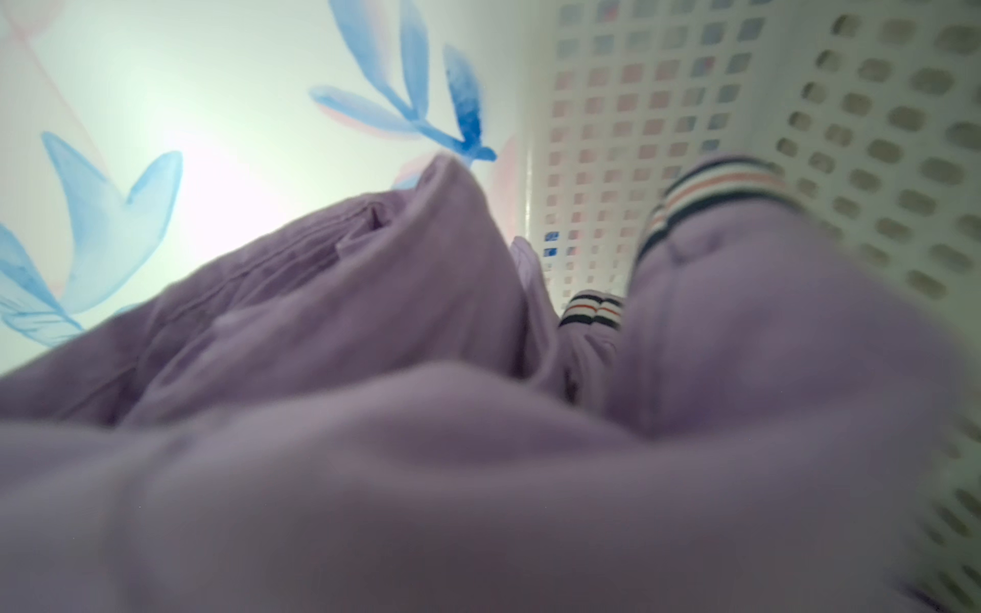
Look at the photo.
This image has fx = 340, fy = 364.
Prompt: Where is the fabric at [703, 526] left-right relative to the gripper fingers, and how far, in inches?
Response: 1.3 in right

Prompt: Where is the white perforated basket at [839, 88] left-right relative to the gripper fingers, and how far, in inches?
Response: 5.0 in right

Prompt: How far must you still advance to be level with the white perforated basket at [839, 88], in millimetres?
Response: around 78 mm

